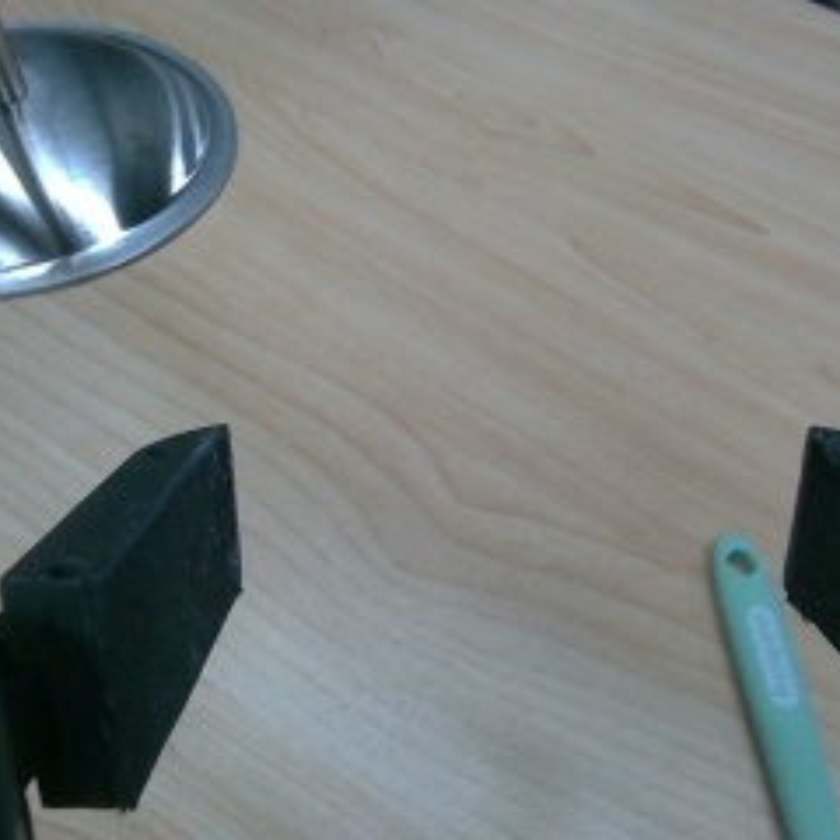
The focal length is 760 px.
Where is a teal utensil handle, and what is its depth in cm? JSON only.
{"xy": [771, 673], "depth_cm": 17.7}
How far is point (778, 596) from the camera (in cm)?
19.7
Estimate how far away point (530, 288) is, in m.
0.25
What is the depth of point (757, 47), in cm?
35.2
